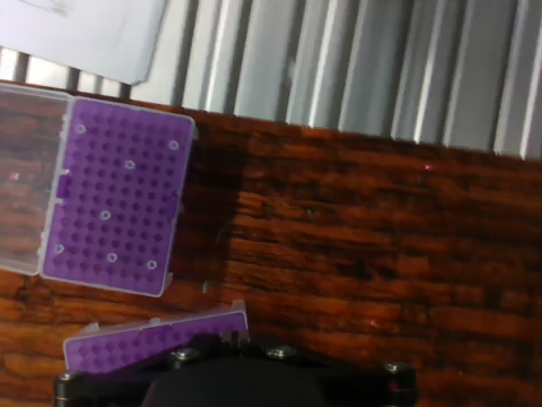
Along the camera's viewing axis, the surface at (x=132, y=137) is 13.2 in out.
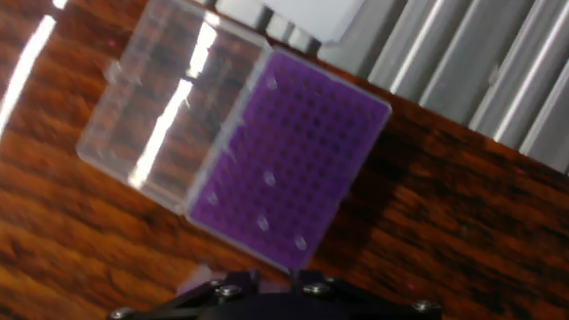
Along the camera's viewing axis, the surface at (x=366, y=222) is 12.7 in out.
